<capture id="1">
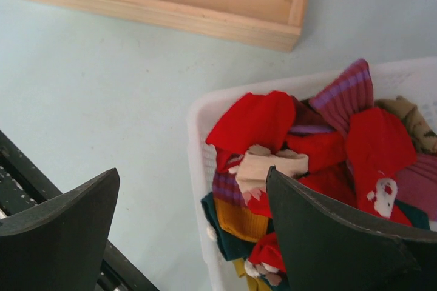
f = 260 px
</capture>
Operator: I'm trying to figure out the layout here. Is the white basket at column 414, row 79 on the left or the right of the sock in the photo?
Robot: Right
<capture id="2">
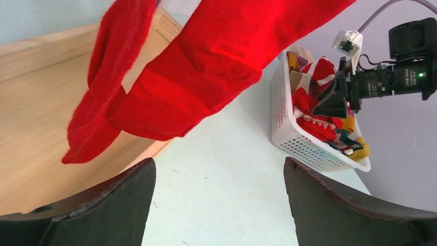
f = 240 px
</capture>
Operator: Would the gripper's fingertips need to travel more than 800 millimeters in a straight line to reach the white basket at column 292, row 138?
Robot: No
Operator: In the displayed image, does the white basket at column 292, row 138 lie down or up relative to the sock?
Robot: Down
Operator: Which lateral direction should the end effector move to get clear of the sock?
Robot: Left
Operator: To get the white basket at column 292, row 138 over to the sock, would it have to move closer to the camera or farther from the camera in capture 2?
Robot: Closer
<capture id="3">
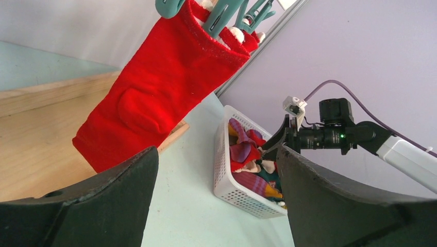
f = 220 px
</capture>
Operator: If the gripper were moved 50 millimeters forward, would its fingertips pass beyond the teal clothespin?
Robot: No
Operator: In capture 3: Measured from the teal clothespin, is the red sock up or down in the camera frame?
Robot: Down
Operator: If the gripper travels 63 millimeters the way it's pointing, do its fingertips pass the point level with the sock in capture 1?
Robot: No
